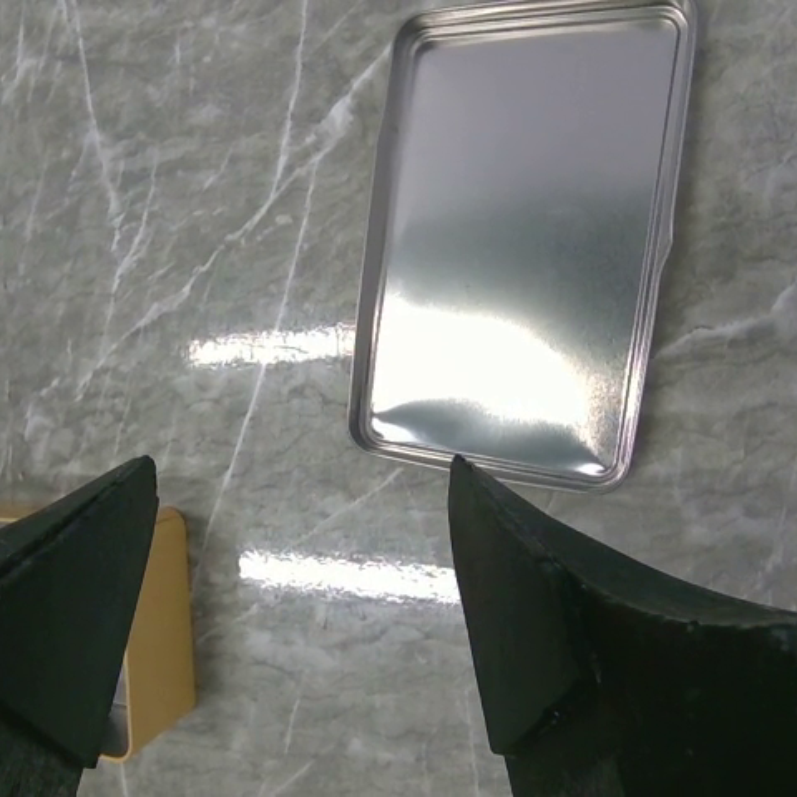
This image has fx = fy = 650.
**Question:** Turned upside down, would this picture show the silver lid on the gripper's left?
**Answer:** yes

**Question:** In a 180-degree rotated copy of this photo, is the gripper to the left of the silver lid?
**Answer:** no

